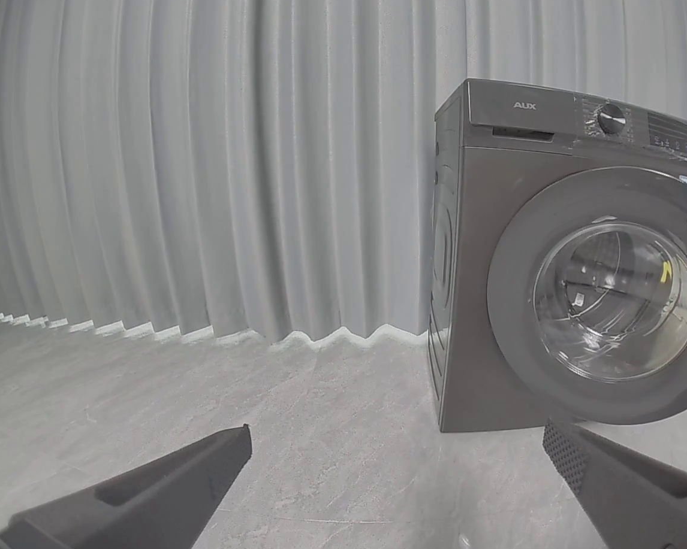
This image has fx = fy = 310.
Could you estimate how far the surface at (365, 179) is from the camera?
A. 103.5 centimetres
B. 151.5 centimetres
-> A
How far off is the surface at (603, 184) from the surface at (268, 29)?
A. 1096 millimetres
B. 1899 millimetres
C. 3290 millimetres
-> A
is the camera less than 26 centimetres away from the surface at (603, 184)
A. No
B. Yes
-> A
